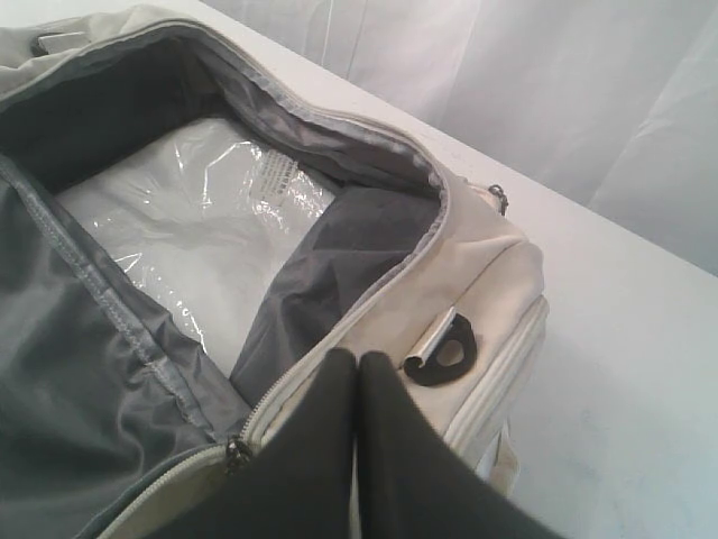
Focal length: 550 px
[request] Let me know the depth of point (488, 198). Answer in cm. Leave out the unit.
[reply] 40.3
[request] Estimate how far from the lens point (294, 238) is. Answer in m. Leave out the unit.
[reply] 0.450
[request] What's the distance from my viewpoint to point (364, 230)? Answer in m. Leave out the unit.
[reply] 0.372
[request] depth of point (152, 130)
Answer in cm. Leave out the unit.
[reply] 49.0
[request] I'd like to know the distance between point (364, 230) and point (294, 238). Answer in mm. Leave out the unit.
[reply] 96
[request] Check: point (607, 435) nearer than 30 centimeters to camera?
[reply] No
